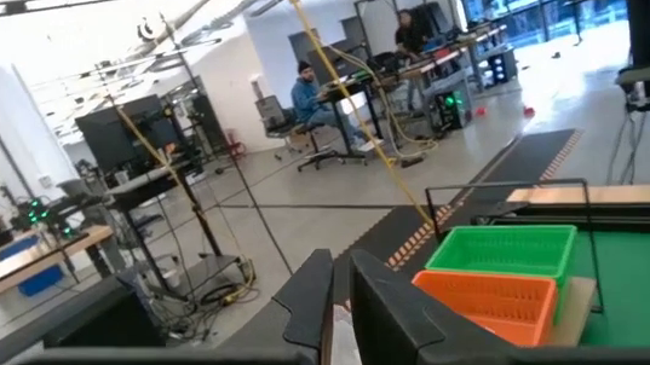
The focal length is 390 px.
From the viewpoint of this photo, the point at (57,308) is 221.1 cm away.
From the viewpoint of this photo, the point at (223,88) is 575.0 cm away.
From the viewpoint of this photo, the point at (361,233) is 322.8 cm away.
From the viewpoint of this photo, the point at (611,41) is 471.3 cm away.
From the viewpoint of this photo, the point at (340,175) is 502.9 cm away.
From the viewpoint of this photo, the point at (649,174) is 242.9 cm away.
